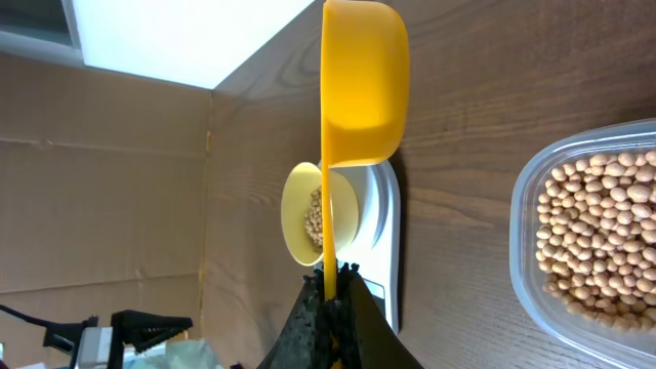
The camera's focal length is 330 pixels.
<question>hey which is further back, the spot at pixel <579, 278> or the spot at pixel <350, 168></question>
<answer>The spot at pixel <350, 168></answer>
<question>Which sits in front relative to the camera, the spot at pixel <17, 95> or the spot at pixel <176, 347>?</question>
<answer>The spot at pixel <17, 95></answer>
<question>Could you figure out which of the spot at pixel <606, 268> and the spot at pixel <149, 101> is farther away?</question>
<answer>The spot at pixel <149, 101></answer>
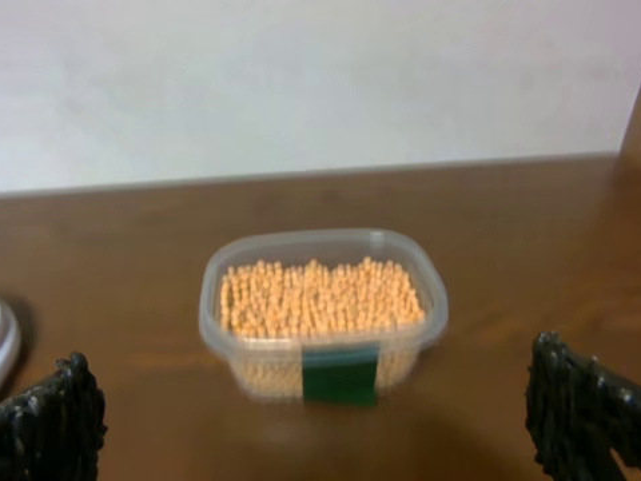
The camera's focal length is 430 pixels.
<question>hey which is further back, the spot at pixel <321, 450> or the spot at pixel <54, 263></question>
<answer>The spot at pixel <54, 263></answer>
<question>Which sits in front relative to the camera, the spot at pixel <497, 88> or the spot at pixel <226, 307>?</question>
<answer>The spot at pixel <226, 307></answer>
<question>Could you figure out which of the spot at pixel <450, 250> and the spot at pixel <572, 326> is farther away?</question>
<answer>The spot at pixel <450, 250></answer>
